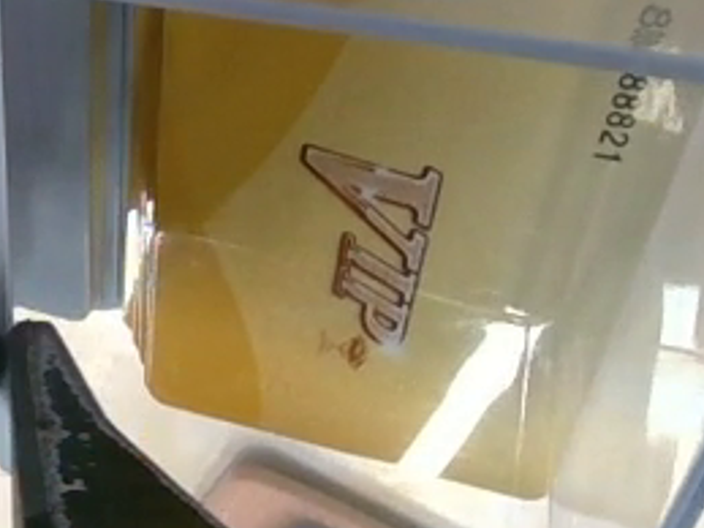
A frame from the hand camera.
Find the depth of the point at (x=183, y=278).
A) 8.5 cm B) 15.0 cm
B
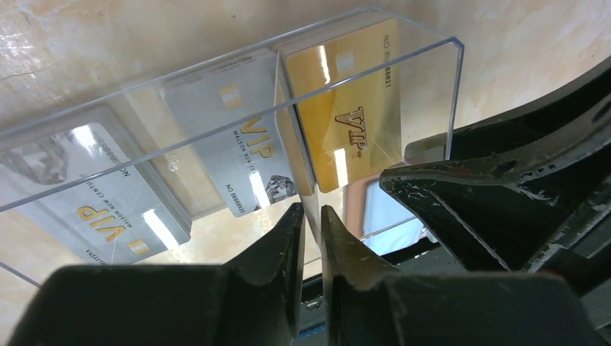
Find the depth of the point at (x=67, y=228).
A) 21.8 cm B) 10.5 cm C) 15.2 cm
C
